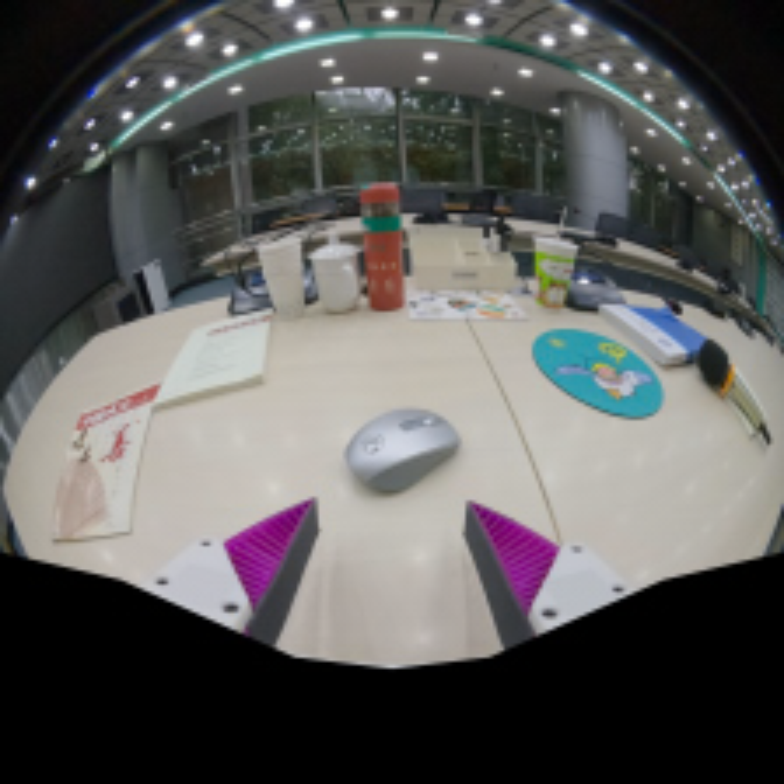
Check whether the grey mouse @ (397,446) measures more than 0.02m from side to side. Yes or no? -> Yes
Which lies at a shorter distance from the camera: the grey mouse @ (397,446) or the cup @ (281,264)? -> The grey mouse
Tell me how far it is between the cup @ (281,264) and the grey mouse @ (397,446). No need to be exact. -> 39cm
